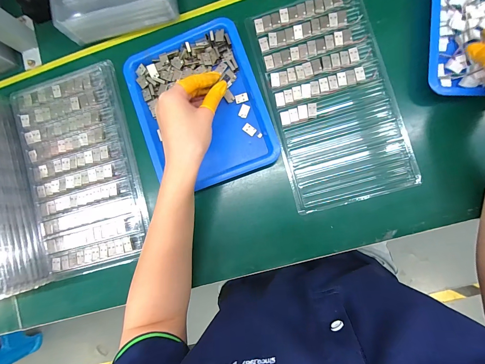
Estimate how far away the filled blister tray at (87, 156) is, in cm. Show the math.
Opposite edges: (58, 77), (103, 266)
Real size ≈ 28.9 cm
Apparent size = √((103 - 58)² + (266 - 77)²) = 194 px
Focal length ≈ 250 px
Depth = focal length × real size / apparent size = 250 × 28.9 / 194 = 37.2 cm
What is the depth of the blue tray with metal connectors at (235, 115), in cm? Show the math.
Opposite edges: (172, 37), (226, 180)
Real size ≈ 21.6 cm
Apparent size = √((226 - 172)² + (180 - 37)²) = 153 px
Depth = focal length × real size / apparent size = 250 × 21.6 / 153 = 35.3 cm
